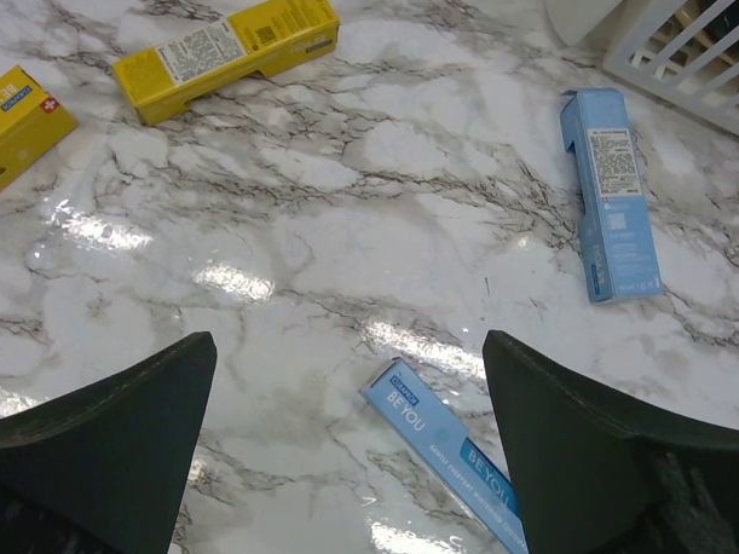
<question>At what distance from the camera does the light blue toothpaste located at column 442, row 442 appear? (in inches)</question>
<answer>11.4</answer>
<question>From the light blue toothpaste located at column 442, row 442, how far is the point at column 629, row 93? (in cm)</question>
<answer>33.2</answer>
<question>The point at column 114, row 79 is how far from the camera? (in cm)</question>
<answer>35.2</answer>
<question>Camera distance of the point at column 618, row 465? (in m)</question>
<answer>0.070</answer>
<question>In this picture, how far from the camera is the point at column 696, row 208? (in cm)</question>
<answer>38.9</answer>
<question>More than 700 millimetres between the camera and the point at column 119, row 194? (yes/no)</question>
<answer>no</answer>
